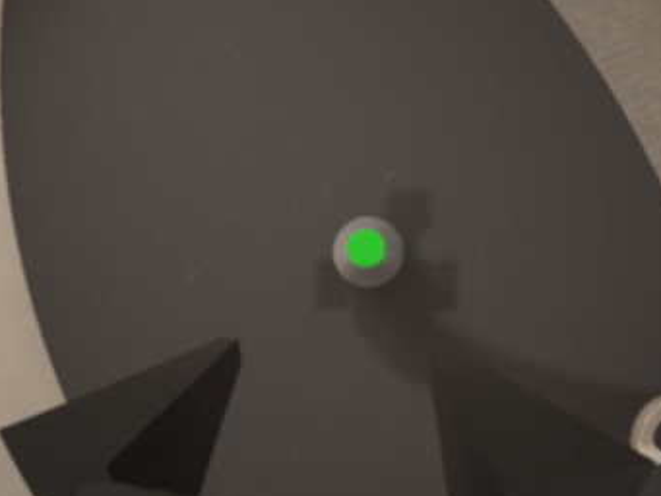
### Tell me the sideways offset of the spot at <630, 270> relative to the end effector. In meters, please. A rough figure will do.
Right: 0.33 meters

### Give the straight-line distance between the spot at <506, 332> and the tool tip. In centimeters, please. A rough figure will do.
35 centimeters

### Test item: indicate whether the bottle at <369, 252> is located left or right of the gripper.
Right

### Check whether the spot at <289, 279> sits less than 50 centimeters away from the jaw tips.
Yes

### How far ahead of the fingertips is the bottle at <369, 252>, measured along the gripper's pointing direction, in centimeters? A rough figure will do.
20 centimeters

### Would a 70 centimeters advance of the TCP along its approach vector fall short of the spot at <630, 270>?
No

